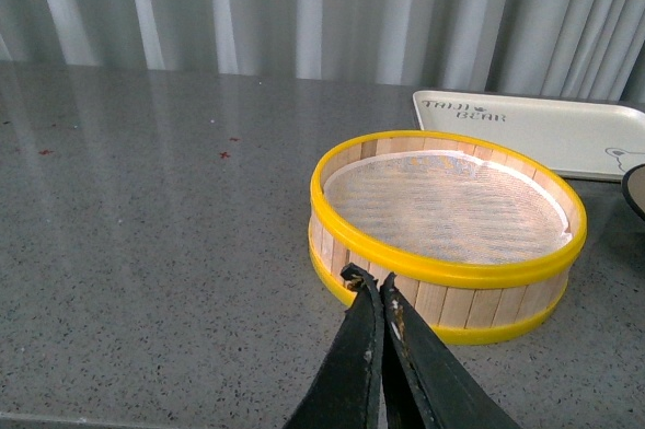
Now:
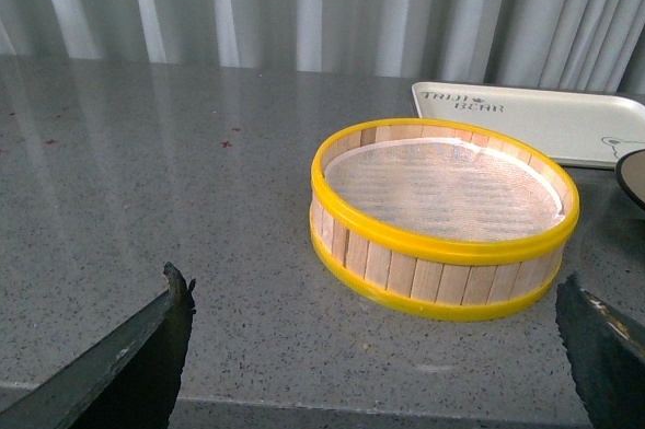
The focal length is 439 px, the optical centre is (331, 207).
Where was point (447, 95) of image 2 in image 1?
[448, 104]
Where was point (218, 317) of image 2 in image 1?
[213, 341]
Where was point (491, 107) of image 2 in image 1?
[493, 117]
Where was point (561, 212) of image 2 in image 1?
[567, 230]
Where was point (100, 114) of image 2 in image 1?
[96, 123]
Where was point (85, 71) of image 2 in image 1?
[82, 78]
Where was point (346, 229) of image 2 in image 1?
[346, 248]
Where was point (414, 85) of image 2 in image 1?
[415, 94]
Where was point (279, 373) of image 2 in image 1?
[276, 402]
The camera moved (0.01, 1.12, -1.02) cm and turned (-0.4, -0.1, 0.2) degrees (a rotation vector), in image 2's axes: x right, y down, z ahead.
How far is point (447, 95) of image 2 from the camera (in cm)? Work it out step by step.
Same point in image 1: (448, 104)
Lens distortion: small
Without the rotation = (448, 104) rotated by (0.4, 0.1, -0.2) degrees = (449, 100)
Disparity in y = 100 - 95 = 5 px, too small to triangulate
Depth: about 75.2 cm
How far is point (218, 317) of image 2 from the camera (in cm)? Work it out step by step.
Same point in image 1: (213, 341)
Lens distortion: small
Without the rotation = (213, 341) rotated by (0.4, 0.1, -0.2) degrees = (215, 338)
Disparity in y = 338 - 317 = 21 px
Pixels from centre = 338 - 207 = 131 px
Depth = (focal length * move down - pixels from centre * move ahead) / disparity = (439 * 1.12 - 131 * (-1.02)) / 21 = (491.68 - (-133.62)) / 21 = 625.3 / 21 = 29.8 cm
